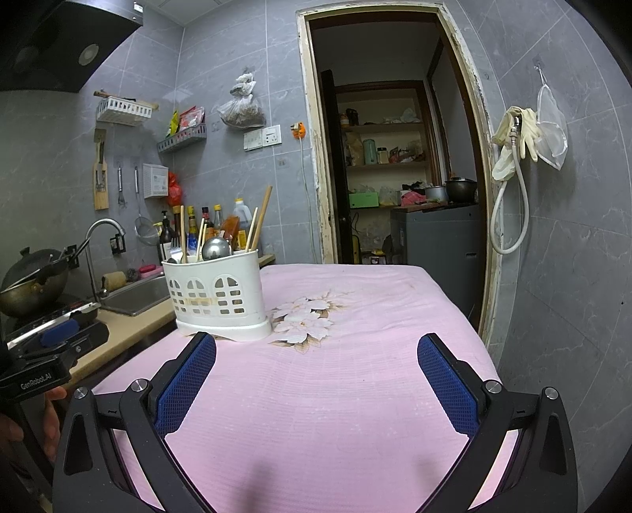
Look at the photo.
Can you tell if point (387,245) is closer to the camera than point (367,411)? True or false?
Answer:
false
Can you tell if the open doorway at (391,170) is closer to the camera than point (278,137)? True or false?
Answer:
false
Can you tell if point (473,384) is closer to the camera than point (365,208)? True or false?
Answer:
true
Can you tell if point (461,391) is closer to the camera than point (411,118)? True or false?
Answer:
true
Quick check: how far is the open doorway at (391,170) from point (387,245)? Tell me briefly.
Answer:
The distance of the open doorway at (391,170) from point (387,245) is about 0.75 m.
